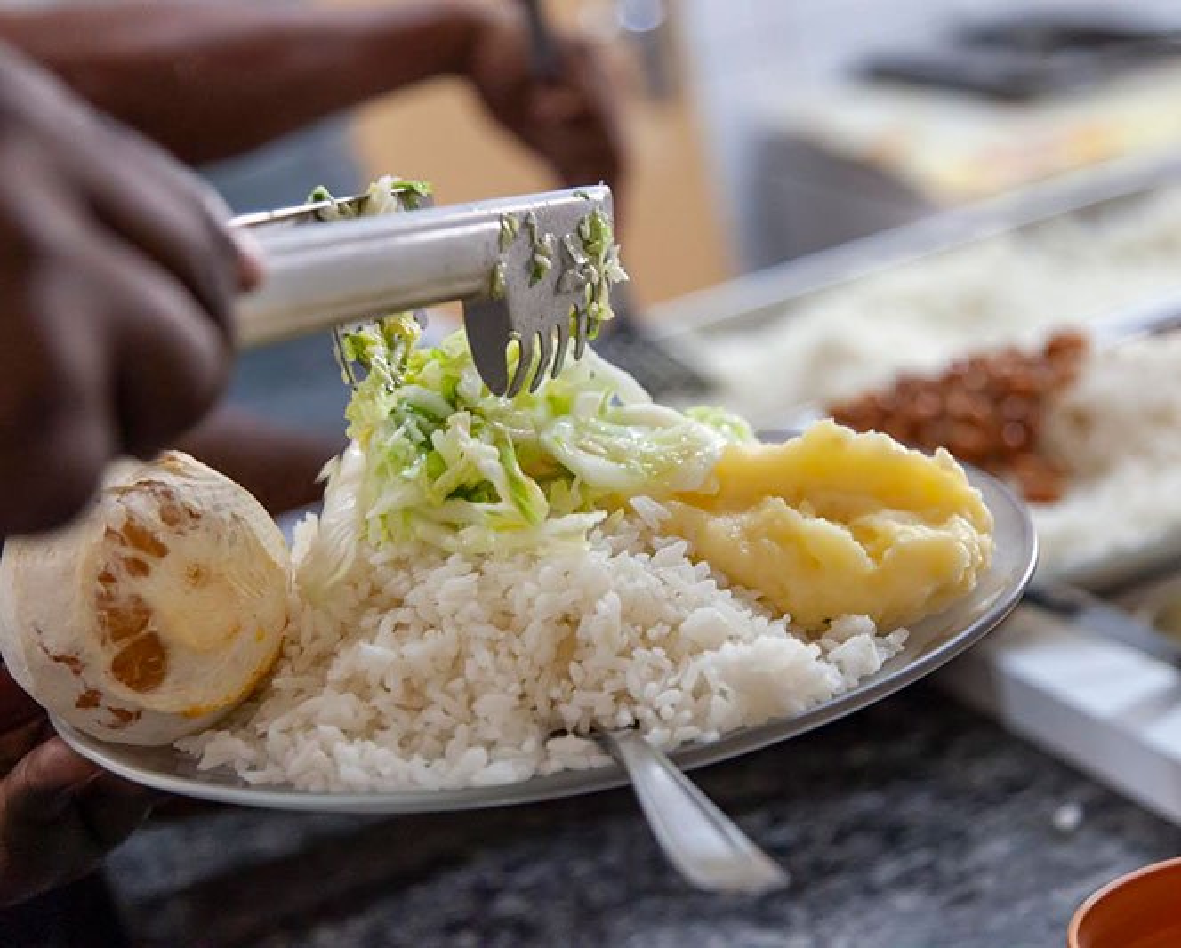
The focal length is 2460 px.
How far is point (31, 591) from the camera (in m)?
0.642
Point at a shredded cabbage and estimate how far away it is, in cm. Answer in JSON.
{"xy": [507, 447], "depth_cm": 66.8}
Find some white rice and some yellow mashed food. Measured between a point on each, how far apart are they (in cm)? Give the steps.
White rice: at (522, 666), depth: about 63.0 cm
Yellow mashed food: at (840, 525), depth: about 66.7 cm
Offset in the image plane: about 9.2 cm
Depth offset = 66.7 - 63.0 = 3.7 cm
Total distance = sqrt(offset in the image plane^2 + depth offset^2) = sqrt(9.2^2 + 3.7^2) = 9.9 cm
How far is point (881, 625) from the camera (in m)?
0.649
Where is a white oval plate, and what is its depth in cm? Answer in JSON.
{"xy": [687, 756], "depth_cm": 60.3}
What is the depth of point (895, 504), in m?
0.672
